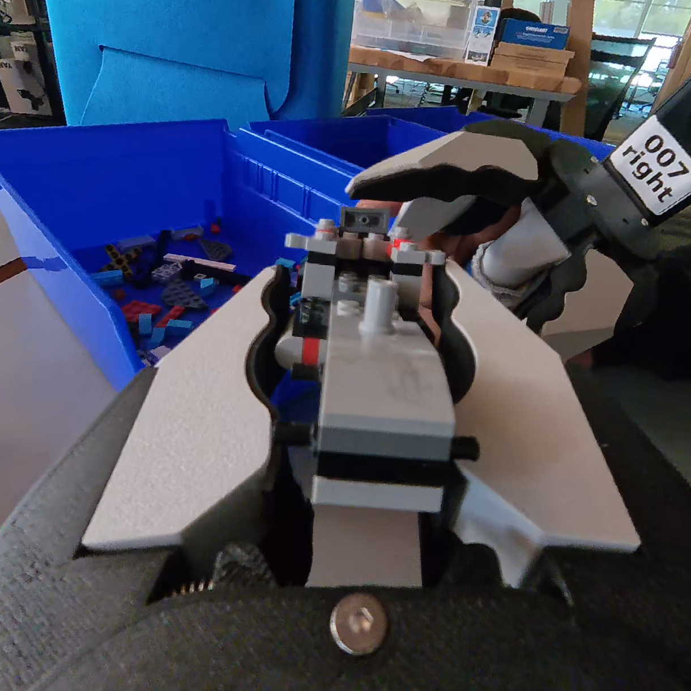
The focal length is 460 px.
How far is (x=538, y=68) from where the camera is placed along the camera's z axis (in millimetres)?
1352

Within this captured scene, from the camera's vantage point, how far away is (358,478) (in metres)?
0.071

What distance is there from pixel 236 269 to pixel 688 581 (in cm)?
39.1

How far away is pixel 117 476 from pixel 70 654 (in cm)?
2.4

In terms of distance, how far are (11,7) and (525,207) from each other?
5.393m

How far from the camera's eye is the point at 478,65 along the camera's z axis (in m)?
1.364

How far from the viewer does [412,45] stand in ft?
4.712

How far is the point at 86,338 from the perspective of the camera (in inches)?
11.25

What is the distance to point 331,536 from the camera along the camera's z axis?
8.74 inches

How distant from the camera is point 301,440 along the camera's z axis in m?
0.076

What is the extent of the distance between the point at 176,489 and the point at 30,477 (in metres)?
0.208

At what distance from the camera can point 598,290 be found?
0.170 metres

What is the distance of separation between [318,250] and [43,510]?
0.078 m

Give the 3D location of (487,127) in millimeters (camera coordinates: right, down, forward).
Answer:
(61, -94, 187)

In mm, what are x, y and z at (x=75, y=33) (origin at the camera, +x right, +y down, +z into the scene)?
(-295, -344, 485)

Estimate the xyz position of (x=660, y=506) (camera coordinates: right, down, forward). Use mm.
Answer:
(46, 23, 67)

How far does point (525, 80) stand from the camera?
134.9 centimetres
